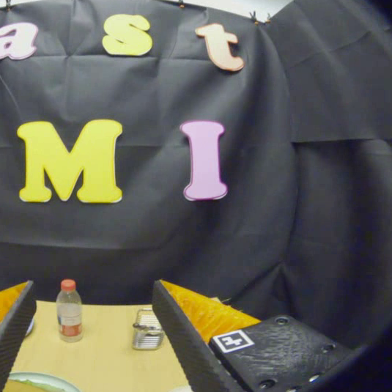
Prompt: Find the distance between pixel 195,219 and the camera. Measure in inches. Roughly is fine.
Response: 33 in.

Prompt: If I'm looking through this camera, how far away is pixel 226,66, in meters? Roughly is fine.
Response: 0.81 m.

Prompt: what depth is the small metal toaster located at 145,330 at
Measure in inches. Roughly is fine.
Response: 19 in.

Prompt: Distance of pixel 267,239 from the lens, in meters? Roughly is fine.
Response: 0.95 m.

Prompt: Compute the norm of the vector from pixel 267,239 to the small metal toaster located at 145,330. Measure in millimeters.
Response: 637 mm.

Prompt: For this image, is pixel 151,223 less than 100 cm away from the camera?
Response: Yes.

